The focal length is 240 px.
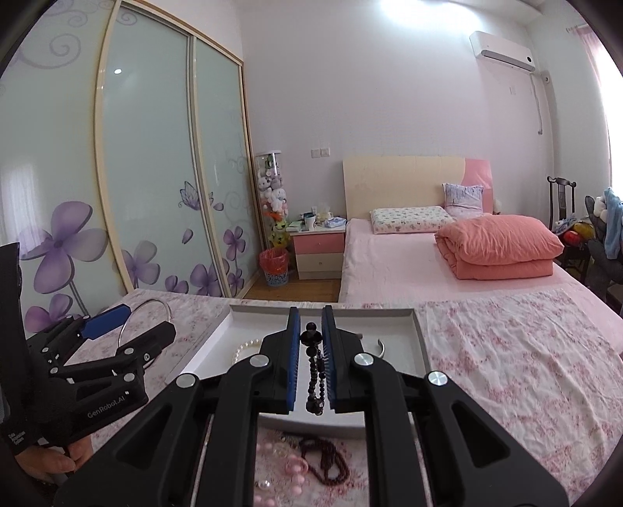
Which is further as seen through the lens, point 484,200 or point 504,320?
point 484,200

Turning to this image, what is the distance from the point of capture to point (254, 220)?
7.528ft

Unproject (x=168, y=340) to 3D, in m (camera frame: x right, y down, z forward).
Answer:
(-0.106, 0.065, 0.147)

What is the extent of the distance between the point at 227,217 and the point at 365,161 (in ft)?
4.207

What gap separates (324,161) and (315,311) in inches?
78.24

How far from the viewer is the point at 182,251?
133.3 cm

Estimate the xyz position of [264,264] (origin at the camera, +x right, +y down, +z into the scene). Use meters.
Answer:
(-0.406, 0.099, 2.071)

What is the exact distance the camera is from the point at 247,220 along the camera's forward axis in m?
2.159

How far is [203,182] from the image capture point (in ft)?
4.850

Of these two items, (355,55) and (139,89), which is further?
(355,55)

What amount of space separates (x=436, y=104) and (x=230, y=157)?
1961mm

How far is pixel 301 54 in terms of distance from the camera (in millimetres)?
1766

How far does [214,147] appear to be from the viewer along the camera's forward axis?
161.8 cm

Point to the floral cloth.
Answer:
[526,371]

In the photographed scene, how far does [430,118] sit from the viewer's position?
1.788m

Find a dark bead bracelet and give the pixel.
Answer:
(314,365)

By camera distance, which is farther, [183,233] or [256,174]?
[256,174]

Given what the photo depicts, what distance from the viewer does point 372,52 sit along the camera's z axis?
1644mm

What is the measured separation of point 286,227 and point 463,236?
1.537 m
